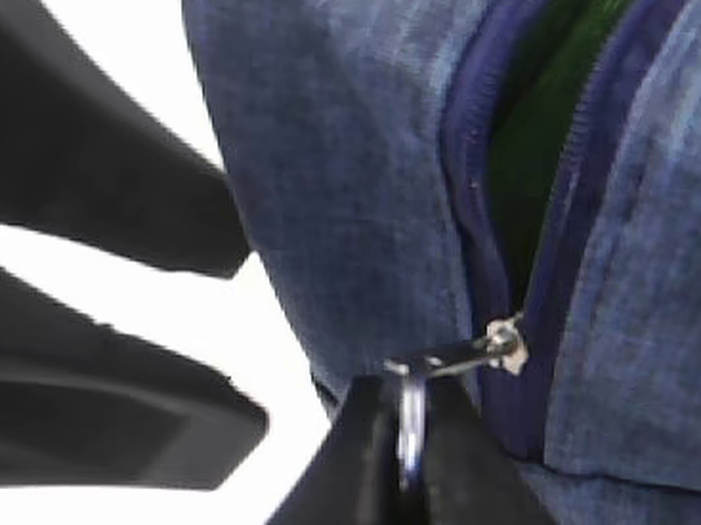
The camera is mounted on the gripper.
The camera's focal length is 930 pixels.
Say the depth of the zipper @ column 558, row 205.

I'd estimate 10.7 centimeters.

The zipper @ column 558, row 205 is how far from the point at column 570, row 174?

Roughly 0.4 centimeters.

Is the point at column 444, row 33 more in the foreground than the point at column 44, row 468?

yes

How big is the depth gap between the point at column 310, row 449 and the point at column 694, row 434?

Looks like 16.5 centimeters.

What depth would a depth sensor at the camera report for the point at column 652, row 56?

The depth is 9.5 centimeters.

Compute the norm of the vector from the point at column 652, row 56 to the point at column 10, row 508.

They're about 27.3 centimeters apart.

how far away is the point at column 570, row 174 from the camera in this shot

That's 10.5 centimeters.

